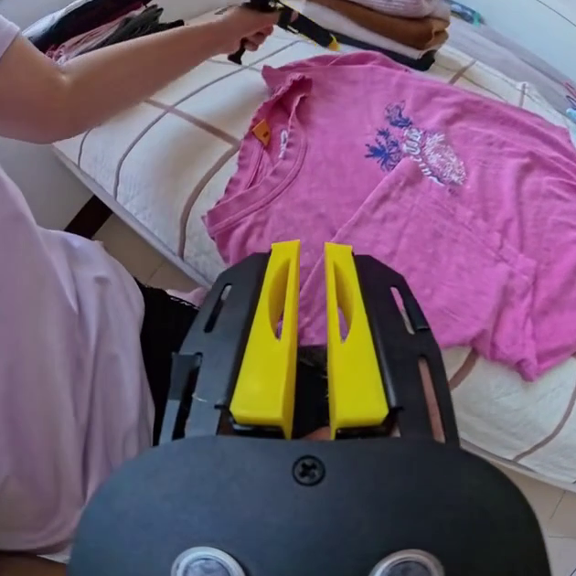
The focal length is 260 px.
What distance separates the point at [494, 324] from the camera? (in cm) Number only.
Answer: 19.1
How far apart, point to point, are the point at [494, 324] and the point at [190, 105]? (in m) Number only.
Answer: 0.504
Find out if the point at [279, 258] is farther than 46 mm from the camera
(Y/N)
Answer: Y
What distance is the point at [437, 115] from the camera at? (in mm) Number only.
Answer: 297
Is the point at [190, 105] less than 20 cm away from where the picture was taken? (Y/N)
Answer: N
